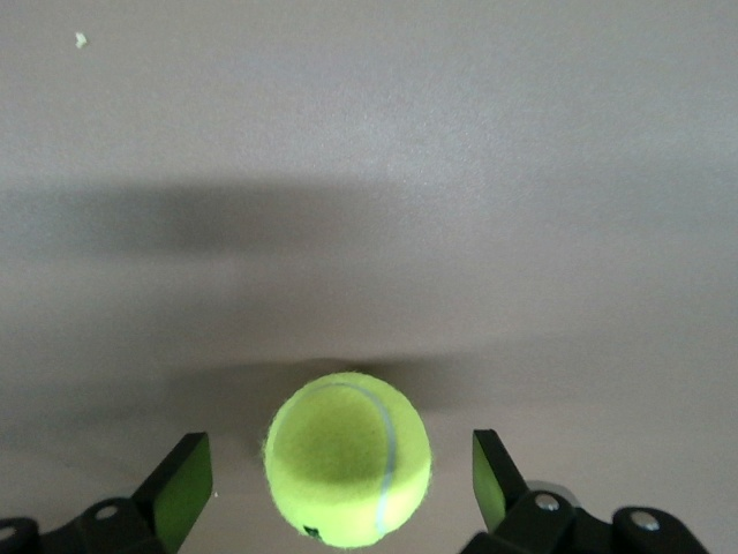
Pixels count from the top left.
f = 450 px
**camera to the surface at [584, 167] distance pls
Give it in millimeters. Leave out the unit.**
200

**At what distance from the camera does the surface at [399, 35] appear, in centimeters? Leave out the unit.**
18.1

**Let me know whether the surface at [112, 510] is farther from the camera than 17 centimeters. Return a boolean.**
false

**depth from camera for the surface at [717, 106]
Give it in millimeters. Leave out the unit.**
201

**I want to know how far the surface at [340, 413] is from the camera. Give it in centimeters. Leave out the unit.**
16.7

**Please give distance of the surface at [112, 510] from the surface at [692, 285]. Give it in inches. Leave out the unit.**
9.9

